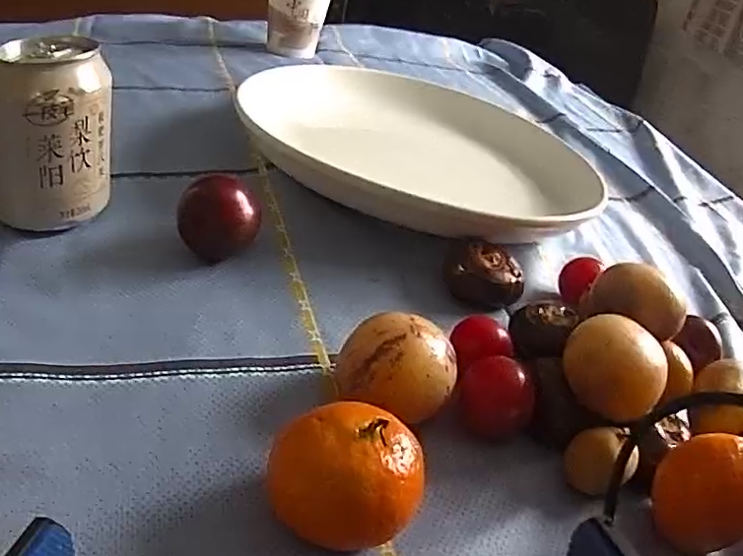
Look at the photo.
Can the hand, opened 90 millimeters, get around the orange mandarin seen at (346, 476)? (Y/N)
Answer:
Y
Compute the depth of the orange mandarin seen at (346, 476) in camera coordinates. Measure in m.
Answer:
Looks like 0.162 meters.
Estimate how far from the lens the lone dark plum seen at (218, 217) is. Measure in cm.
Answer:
It's about 26.9 centimeters away.
